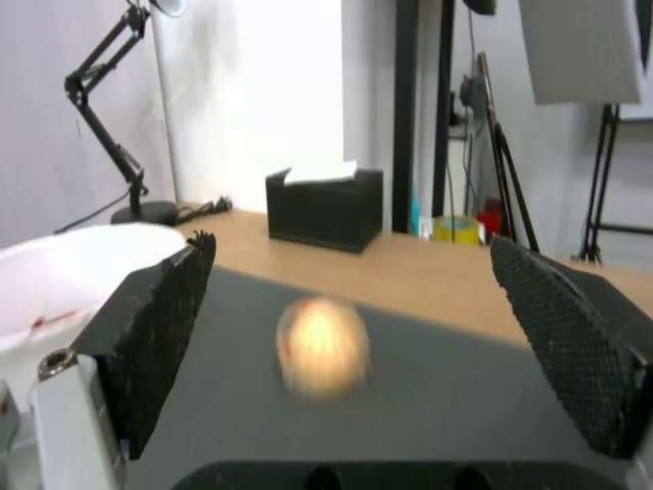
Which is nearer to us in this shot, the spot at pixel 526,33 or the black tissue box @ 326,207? Pretty sure it's the black tissue box @ 326,207.
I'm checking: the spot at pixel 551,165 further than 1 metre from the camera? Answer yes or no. Yes.
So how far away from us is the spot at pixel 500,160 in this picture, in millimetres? The spot at pixel 500,160 sits about 2364 millimetres away.
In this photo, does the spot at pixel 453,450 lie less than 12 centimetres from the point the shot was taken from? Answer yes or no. No.
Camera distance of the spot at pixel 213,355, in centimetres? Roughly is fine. The depth is 37 centimetres.
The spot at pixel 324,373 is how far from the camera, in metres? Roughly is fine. Its depth is about 0.30 metres.
